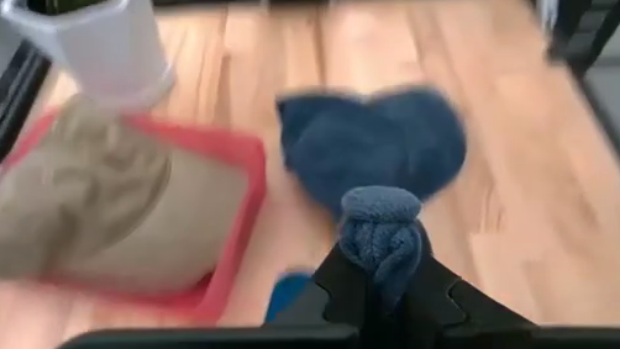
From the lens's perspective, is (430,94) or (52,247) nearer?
(52,247)

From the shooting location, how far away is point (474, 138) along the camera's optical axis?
47.5 centimetres

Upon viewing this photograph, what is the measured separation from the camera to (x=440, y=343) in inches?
2.25

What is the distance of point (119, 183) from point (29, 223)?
68 millimetres

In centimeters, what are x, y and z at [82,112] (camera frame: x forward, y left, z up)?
(40.6, 22.2, 6.0)

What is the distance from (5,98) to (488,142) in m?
0.627

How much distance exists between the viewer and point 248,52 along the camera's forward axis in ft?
1.972

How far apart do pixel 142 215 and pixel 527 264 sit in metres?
0.368

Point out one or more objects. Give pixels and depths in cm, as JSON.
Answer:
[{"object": "dark blue hat", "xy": [372, 144], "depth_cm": 40.0}]

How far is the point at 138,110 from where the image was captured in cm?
53.9

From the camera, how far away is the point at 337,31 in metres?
0.614

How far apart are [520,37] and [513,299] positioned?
40.6cm

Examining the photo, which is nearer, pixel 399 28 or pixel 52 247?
pixel 52 247

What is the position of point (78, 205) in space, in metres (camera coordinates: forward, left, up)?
(0.325, 0.181, -0.024)

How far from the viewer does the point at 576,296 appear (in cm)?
36.0

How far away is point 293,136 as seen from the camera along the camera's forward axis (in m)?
0.432

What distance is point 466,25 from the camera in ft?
1.973

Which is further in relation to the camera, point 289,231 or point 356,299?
point 289,231
